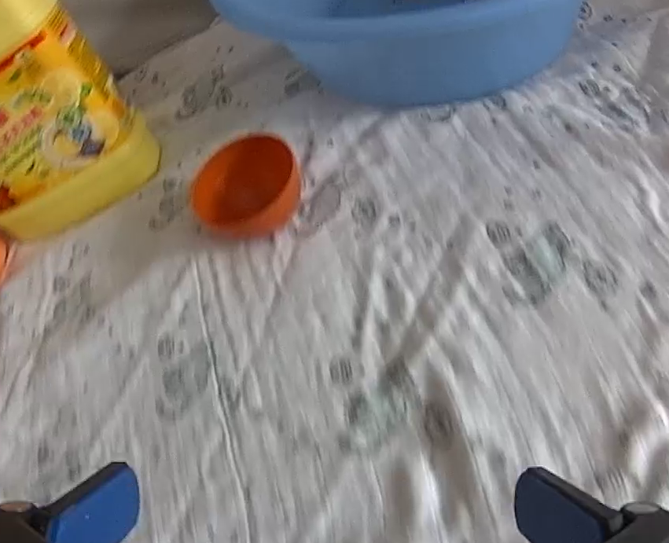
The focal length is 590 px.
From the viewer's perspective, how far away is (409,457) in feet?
0.78

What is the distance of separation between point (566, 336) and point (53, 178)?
0.36m

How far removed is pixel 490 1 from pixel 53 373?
33.3 cm

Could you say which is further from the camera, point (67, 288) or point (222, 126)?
point (222, 126)

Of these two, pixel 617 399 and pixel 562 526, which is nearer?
pixel 562 526

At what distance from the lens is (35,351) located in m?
0.36

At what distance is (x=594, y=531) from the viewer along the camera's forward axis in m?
0.09

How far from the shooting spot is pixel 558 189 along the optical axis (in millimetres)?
288

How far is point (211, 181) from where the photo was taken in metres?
0.35

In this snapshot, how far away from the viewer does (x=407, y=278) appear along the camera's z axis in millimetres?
292

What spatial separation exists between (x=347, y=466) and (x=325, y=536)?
0.107ft

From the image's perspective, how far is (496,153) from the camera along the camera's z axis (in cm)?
31.9

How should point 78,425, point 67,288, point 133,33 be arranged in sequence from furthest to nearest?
1. point 133,33
2. point 67,288
3. point 78,425

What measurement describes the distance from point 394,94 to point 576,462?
236 mm

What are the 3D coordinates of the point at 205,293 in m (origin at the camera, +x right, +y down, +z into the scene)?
(-0.075, 0.012, 0.335)

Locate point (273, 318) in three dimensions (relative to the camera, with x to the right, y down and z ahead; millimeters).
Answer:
(-32, 25, 308)

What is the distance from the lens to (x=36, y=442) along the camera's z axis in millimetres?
316

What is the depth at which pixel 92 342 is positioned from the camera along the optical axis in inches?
13.52

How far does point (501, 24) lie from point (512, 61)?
44mm

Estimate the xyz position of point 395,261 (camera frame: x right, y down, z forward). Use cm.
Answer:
(3.1, -0.5, 30.1)

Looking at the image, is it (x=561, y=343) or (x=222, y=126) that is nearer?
(x=561, y=343)

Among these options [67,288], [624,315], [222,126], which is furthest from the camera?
[222,126]

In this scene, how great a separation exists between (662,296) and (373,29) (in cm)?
18.4
